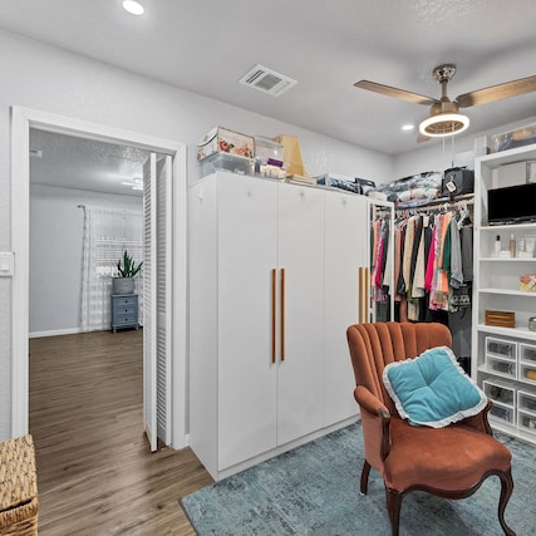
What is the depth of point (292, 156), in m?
2.854
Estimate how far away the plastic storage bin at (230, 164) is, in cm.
239.1
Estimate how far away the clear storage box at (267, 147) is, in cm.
264.8
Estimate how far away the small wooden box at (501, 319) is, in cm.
279.7
